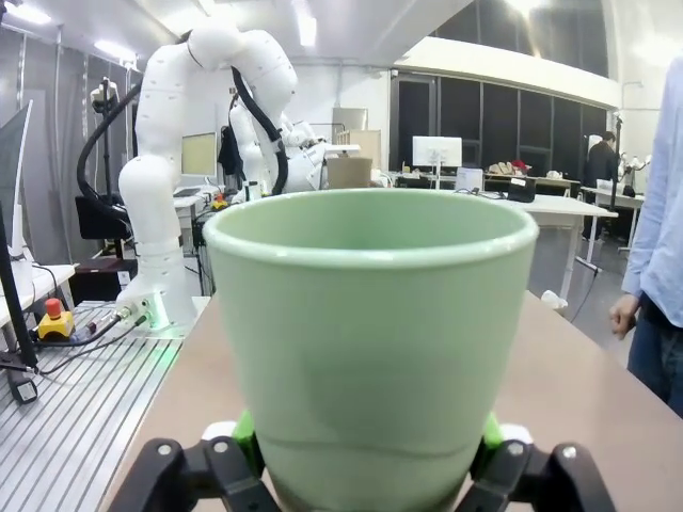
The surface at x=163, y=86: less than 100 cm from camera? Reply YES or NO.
YES.
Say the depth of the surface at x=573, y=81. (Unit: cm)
Around 555.3 cm.
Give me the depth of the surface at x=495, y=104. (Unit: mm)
I'd say 5678 mm.
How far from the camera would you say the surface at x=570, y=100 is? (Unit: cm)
The camera is 569.8 cm from the surface at x=570, y=100.
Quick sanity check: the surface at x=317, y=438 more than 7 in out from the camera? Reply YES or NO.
NO.
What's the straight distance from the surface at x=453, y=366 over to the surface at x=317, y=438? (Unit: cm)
My estimate is 3.2 cm.
